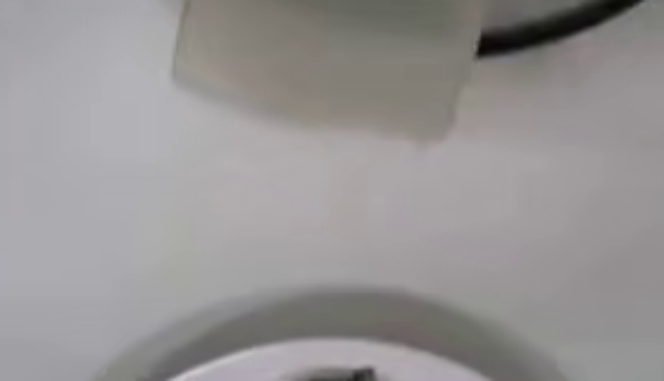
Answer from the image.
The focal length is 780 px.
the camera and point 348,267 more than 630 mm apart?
No.
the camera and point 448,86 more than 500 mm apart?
No.
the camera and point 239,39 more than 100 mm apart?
Yes.
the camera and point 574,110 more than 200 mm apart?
Yes.
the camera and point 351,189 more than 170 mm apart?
Yes.
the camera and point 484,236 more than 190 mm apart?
Yes.
